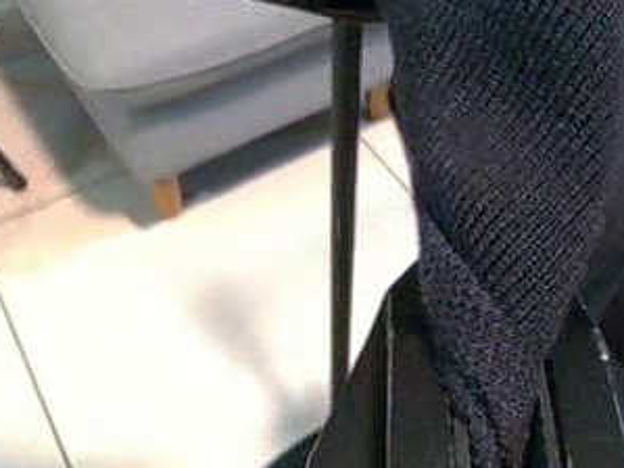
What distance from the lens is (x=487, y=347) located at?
0.074 metres

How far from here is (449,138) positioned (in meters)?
0.080

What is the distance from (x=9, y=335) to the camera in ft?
3.448

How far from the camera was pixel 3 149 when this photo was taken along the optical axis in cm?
123.0

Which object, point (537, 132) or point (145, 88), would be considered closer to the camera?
point (537, 132)

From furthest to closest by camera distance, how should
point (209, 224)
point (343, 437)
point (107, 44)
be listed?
point (209, 224) → point (107, 44) → point (343, 437)

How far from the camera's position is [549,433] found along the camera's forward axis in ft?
0.236

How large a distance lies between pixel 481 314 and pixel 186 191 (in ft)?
3.659

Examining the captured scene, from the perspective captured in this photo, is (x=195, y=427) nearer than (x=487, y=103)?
No

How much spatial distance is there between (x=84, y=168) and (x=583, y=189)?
1.180m

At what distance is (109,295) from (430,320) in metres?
1.036

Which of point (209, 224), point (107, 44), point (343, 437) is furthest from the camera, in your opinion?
point (209, 224)

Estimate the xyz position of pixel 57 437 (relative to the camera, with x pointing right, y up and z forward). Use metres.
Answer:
(-0.279, -0.223, 0.973)

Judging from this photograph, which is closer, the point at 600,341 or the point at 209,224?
the point at 600,341

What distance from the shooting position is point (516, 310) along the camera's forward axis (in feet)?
0.247

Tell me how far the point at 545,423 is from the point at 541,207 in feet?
0.063

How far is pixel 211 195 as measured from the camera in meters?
1.168

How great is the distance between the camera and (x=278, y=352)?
3.364 feet

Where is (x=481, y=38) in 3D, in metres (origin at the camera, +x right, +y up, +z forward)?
(0.016, 0.019, 0.079)

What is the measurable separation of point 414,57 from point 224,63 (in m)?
0.839

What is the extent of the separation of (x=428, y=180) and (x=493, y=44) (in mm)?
14

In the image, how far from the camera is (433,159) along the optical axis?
0.080 meters

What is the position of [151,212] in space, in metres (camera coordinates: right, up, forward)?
(-0.214, 0.031, 1.153)
